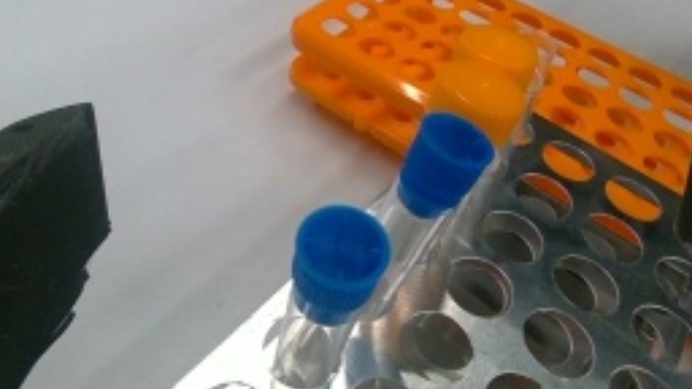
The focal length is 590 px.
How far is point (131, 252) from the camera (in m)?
0.231
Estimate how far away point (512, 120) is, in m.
0.130
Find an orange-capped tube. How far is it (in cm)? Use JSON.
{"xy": [474, 93], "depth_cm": 13.2}
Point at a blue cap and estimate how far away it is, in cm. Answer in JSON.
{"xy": [450, 152], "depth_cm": 12.3}
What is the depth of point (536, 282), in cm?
16.4
